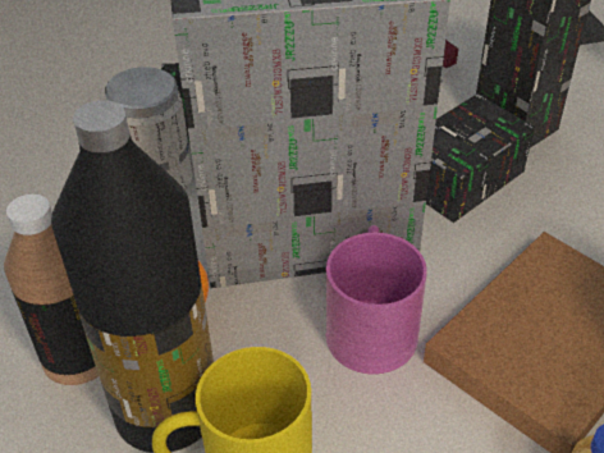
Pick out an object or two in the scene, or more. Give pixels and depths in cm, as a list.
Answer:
- box [550,342]: 74.1 cm

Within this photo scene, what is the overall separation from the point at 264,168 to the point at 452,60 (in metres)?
0.453

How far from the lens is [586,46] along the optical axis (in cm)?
113.0

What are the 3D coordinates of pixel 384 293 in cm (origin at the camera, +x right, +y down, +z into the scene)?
(7.8, 6.4, 80.3)

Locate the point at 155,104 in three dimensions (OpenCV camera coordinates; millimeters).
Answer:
(-140, -117, 838)

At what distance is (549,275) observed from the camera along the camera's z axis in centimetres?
79.7

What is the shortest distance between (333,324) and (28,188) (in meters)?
0.393

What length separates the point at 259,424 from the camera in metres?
0.720

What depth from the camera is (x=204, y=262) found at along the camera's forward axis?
2.814 feet

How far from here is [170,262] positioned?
1.863 feet

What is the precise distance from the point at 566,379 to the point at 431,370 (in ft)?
0.392

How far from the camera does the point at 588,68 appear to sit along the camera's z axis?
3.587 ft

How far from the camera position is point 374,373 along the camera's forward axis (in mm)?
756

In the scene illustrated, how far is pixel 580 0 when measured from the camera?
863mm
